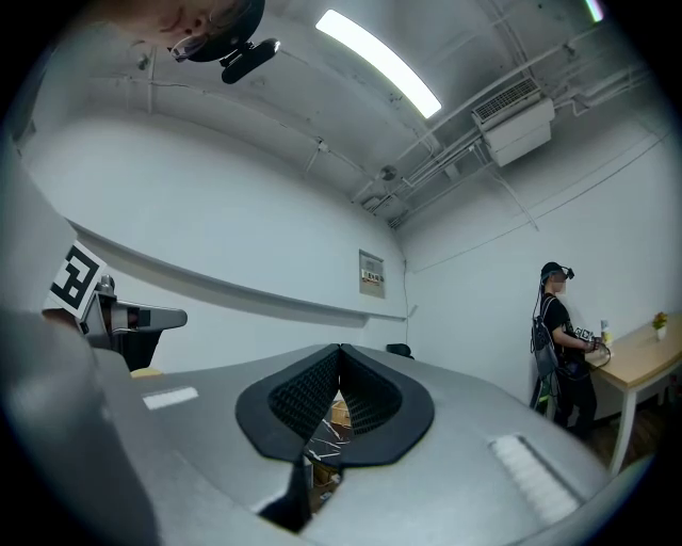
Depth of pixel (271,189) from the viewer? 56.4 in, roughly.
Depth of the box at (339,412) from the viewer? 25.4 in, roughly.
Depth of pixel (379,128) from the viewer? 58.5 in, roughly.
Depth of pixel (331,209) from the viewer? 72.9 in, roughly.
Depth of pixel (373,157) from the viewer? 71.0 in, roughly.
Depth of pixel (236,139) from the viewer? 53.1 in, roughly.
